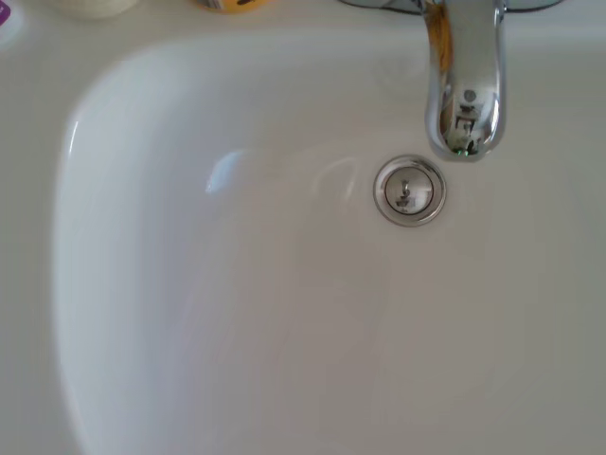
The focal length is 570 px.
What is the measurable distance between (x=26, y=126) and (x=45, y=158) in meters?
0.040

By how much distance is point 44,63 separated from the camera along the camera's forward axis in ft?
1.999

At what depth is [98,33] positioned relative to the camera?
2.011 ft

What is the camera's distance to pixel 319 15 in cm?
63.2

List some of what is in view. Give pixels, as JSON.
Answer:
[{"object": "round metal drain", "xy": [410, 190]}]

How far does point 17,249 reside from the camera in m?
0.589

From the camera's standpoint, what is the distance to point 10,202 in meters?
0.593

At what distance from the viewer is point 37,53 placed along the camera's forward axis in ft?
2.002

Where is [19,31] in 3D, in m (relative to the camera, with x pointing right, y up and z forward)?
(-0.312, 0.213, 0.613)

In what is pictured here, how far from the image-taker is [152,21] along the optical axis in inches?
24.23

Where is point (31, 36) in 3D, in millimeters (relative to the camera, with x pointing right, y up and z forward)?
(-300, 208, 614)
